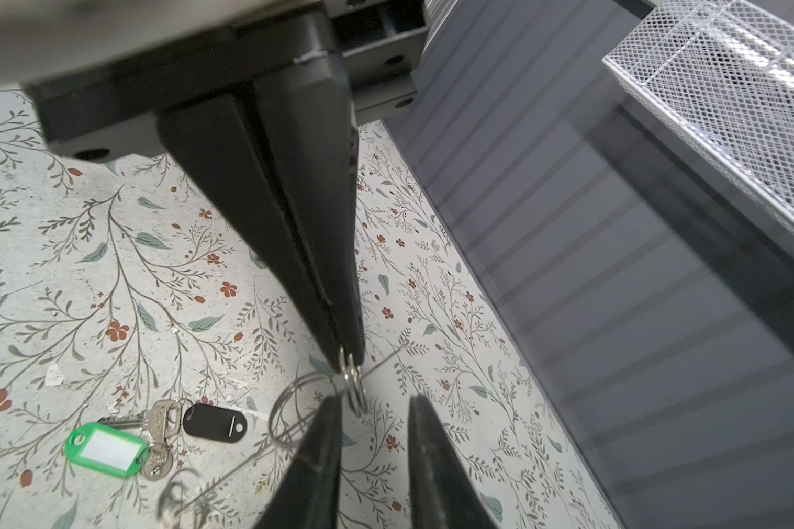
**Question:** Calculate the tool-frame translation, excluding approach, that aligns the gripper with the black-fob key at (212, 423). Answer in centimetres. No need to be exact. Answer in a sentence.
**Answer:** The sideways and vertical offset from the gripper's axis to the black-fob key at (212, 423) is 13 cm left and 17 cm down.

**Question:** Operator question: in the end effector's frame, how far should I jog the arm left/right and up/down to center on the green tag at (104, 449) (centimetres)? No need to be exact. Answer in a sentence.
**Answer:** The alignment correction needed for the green tag at (104, 449) in gripper coordinates is 18 cm left and 15 cm down.

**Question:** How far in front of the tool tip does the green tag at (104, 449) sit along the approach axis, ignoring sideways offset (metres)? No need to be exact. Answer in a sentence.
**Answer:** The forward distance from the fingertips along the tool axis to the green tag at (104, 449) is 0.08 m.

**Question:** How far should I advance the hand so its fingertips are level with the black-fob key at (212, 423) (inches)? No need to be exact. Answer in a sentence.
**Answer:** Projected onto the approach axis, the distance from the fingertips to the black-fob key at (212, 423) comes to 5 in.

